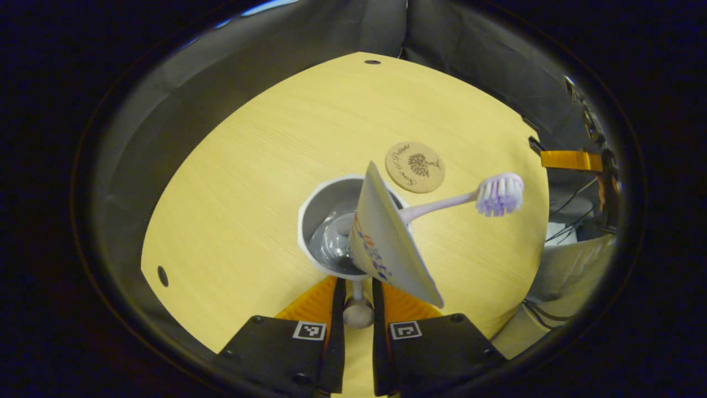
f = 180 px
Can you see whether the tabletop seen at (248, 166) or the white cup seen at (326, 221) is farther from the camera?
the tabletop

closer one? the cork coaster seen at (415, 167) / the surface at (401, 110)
the cork coaster seen at (415, 167)

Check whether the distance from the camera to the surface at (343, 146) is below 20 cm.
no

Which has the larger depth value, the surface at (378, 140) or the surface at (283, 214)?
the surface at (378, 140)

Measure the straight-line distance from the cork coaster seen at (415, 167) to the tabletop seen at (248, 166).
31.4 cm

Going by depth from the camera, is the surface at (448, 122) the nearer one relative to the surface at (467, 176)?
no

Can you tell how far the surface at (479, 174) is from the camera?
28.5 cm

